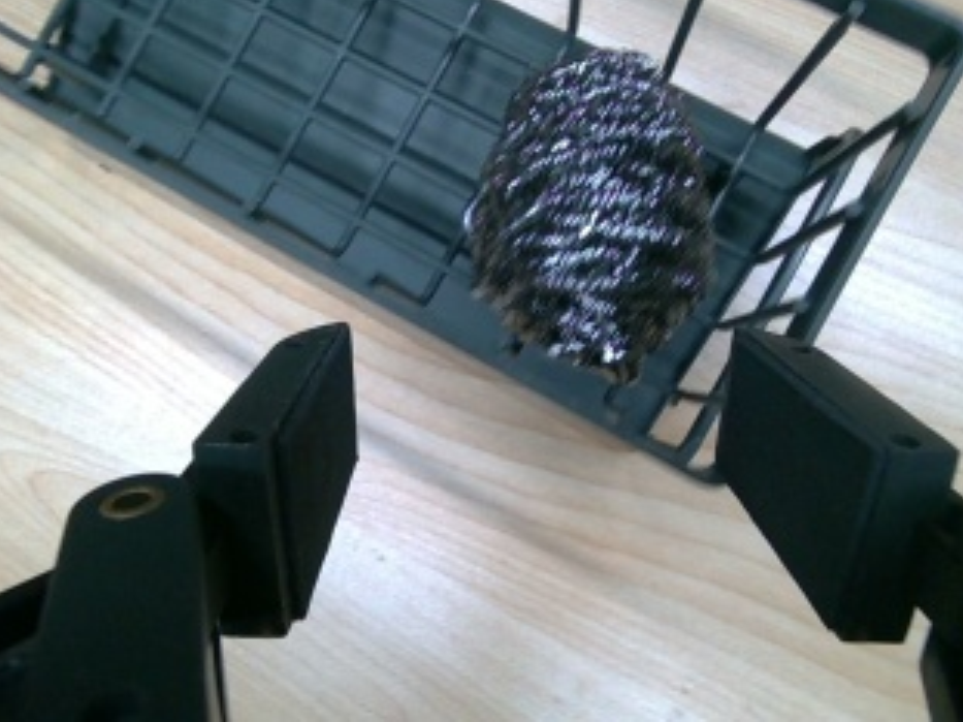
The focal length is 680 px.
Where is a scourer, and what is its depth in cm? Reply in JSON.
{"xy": [586, 218], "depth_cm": 12.6}
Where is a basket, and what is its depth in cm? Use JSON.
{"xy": [298, 97], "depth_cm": 20.4}
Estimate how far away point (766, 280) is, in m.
0.210
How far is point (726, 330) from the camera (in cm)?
19.8
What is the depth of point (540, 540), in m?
0.218
